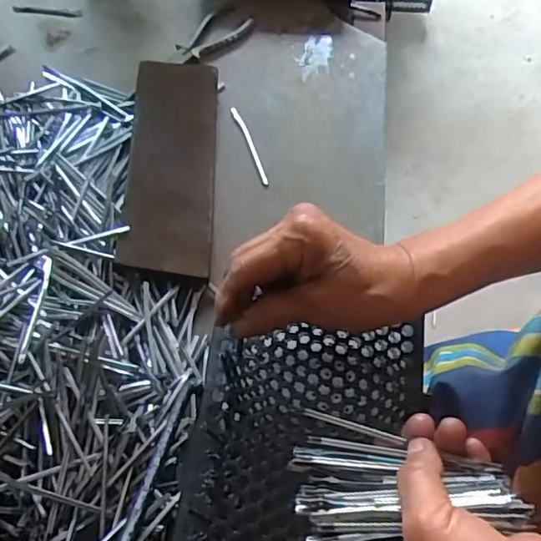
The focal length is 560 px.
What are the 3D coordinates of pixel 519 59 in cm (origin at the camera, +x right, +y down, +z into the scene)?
(59.4, -50.3, 134.2)

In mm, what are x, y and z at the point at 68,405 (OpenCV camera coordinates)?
(-149, 99, 413)

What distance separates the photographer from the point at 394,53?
4.333 feet

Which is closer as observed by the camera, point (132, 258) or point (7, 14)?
point (132, 258)

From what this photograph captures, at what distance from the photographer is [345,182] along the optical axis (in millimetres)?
554

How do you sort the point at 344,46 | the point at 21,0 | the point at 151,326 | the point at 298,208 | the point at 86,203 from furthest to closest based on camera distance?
the point at 21,0 → the point at 344,46 → the point at 86,203 → the point at 151,326 → the point at 298,208

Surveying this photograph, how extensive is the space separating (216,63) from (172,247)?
0.806 ft

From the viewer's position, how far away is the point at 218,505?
1.134 feet

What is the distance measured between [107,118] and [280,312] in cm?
36.6

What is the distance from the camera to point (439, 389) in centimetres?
44.0

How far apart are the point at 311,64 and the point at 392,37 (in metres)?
0.869

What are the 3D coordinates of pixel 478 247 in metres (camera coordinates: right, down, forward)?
(0.123, -0.014, 0.332)

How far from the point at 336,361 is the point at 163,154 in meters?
0.293

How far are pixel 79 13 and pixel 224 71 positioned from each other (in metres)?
0.207

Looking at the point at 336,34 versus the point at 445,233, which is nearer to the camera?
the point at 445,233

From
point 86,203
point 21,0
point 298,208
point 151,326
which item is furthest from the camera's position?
point 21,0

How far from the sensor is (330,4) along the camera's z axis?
0.677 metres

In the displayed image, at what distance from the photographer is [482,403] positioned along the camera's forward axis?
16.17 inches

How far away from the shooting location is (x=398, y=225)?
1145mm

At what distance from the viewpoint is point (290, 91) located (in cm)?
61.6

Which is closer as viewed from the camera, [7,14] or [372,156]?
[372,156]

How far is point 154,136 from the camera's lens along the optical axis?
0.572 m

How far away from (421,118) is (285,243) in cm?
101.7
